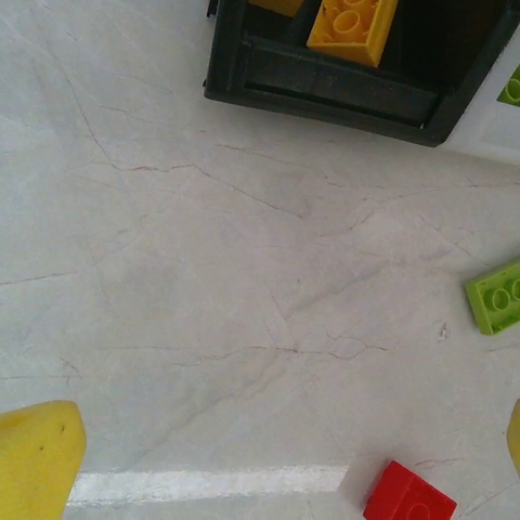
alignment offset from the gripper axis to the red brick at (408, 501): Right 56mm, down 122mm.
the loose green brick at (515, 290) lateral offset from the jaws: Right 133mm.
TCP to the red brick at (408, 501) along tool axis: 65mm.
